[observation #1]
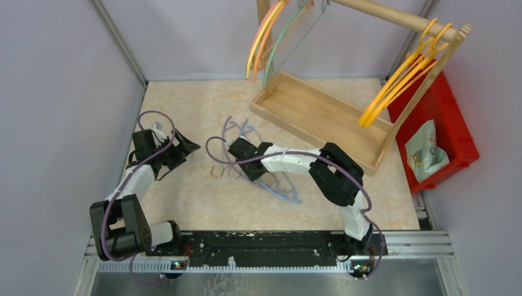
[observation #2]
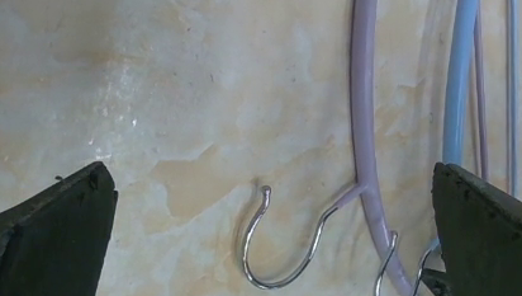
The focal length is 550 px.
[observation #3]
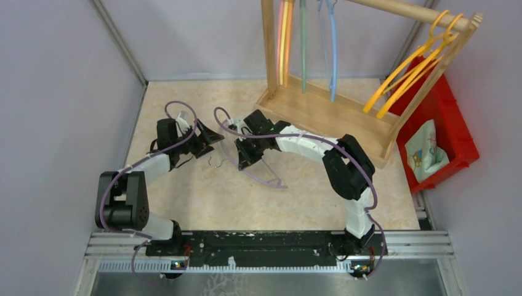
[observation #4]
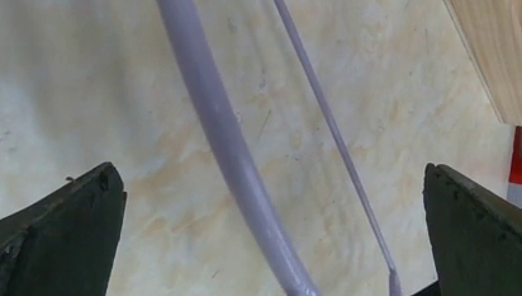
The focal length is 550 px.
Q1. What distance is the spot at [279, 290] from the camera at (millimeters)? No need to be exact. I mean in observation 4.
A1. The camera is 340 millimetres from the spot at [279, 290].

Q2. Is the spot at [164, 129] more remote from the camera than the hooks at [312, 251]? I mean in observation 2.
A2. no

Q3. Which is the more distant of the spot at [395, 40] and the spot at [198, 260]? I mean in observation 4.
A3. The more distant is the spot at [395, 40].

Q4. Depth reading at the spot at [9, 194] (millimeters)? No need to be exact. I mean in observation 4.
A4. The depth is 188 millimetres.

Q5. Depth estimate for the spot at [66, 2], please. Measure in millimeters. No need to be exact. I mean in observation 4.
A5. It's roughly 189 millimetres from the lens.

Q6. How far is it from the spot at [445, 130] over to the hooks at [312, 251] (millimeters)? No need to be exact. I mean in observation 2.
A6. I'd say 122 millimetres.

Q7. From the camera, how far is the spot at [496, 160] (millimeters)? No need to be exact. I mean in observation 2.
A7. The spot at [496, 160] sits about 394 millimetres away.

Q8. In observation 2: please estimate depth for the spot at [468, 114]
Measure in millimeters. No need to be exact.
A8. About 356 millimetres.

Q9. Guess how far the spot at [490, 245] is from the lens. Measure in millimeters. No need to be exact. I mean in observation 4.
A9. The camera is 103 millimetres from the spot at [490, 245].

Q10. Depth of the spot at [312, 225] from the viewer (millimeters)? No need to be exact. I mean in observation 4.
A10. Estimated at 357 millimetres.

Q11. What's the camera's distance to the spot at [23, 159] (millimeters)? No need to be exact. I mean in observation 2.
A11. The camera is 182 millimetres from the spot at [23, 159].

